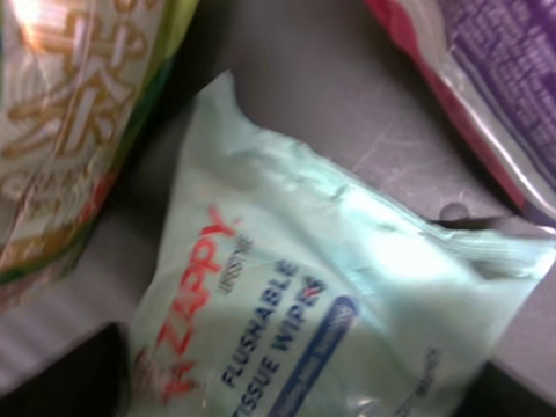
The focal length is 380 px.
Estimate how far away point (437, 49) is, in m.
0.06
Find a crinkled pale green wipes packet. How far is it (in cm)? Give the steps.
Location: (327, 308)
Opposite edges: (164, 236), (465, 392)
Apparent size = sqrt((465 - 164)^2 + (392 - 236)^2) = 339 px
Real size: about 6.3 cm
Distance = focal length * real size / apparent size = 380 * 6.3 / 339 = 7.1 cm
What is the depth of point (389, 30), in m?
0.08
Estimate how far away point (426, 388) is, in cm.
7.2
